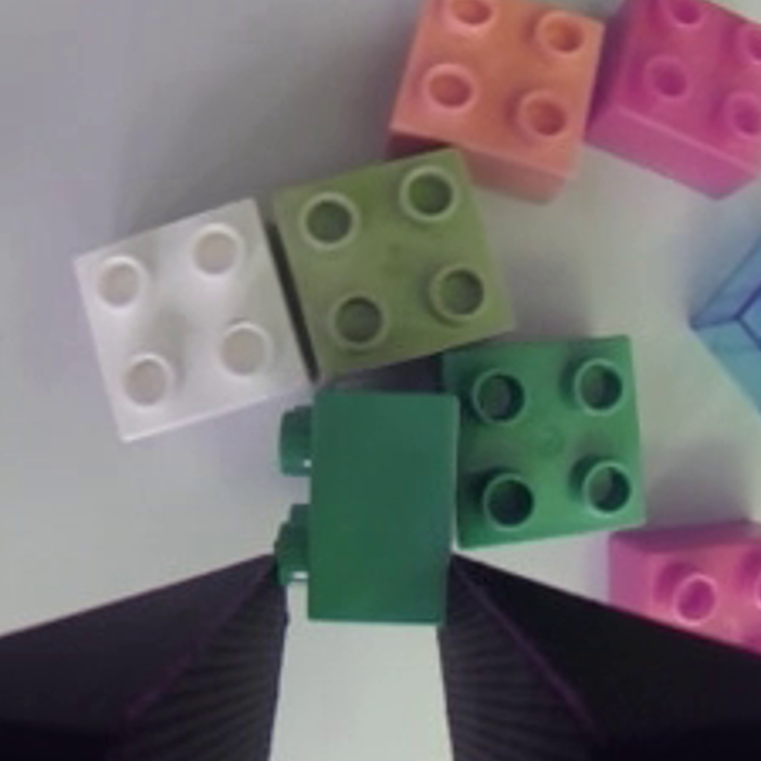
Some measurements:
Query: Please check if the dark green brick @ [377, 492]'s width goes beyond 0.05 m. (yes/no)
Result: no
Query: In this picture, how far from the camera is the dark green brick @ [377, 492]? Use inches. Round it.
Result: The camera is separated from the dark green brick @ [377, 492] by 4 in.
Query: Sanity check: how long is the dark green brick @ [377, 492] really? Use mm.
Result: Taking its longest dimension, the dark green brick @ [377, 492] measures about 31 mm.
